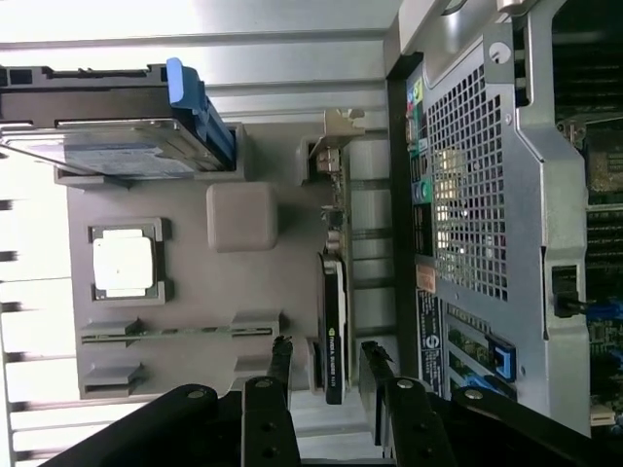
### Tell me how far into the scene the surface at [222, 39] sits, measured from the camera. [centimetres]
Around 29.8 cm

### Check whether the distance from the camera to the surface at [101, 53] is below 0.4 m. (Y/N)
Y

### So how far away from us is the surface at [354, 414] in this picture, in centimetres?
Around 31.2 cm

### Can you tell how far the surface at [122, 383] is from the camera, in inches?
Around 10.7 in

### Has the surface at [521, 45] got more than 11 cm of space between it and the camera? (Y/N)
Y

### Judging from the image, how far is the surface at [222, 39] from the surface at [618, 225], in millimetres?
Around 342 mm

